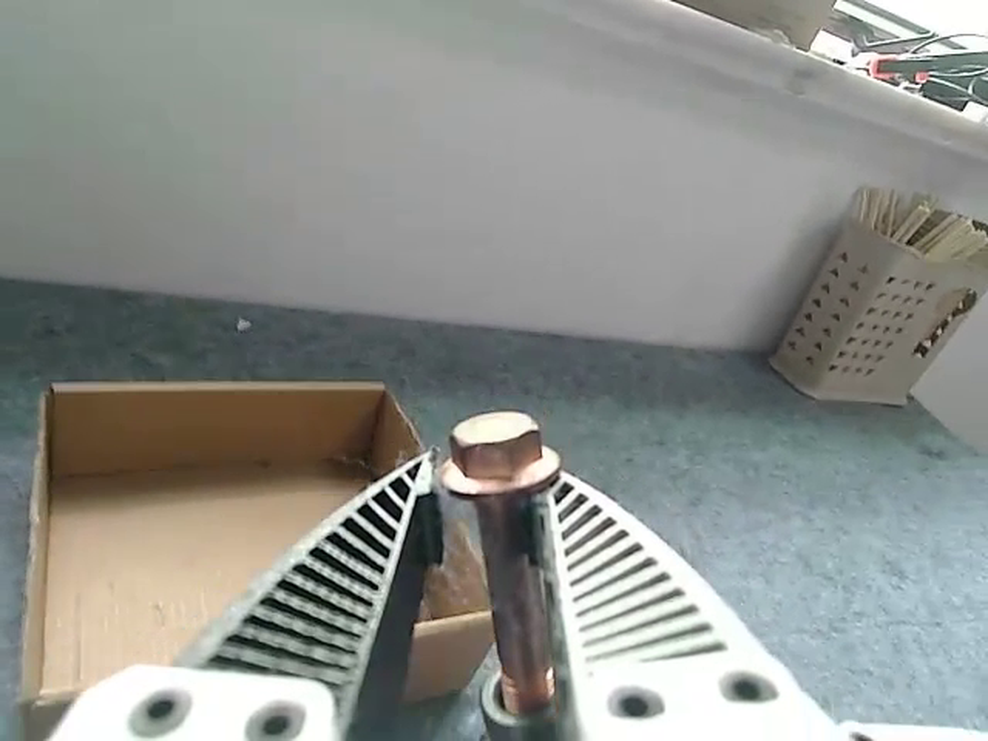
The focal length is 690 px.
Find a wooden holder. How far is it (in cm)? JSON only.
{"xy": [888, 295], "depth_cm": 61.3}
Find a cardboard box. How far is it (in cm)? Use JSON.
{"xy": [187, 527], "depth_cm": 30.8}
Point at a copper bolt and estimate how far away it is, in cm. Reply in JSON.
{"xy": [502, 558], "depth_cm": 12.1}
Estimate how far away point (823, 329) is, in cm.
63.9
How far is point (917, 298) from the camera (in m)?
0.632
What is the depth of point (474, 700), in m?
0.280
